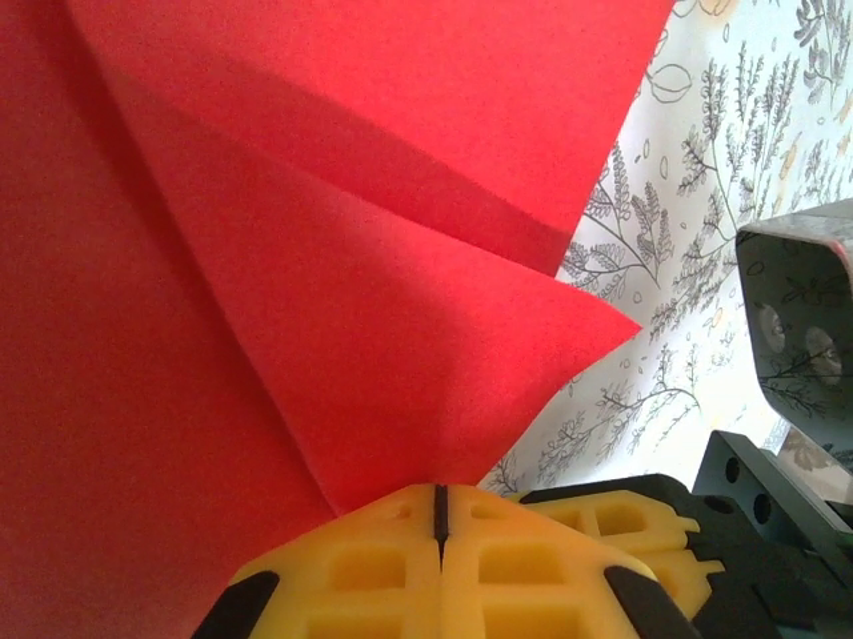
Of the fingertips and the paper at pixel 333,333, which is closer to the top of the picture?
the paper at pixel 333,333
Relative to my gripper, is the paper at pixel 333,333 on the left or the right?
left
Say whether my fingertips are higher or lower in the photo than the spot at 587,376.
lower
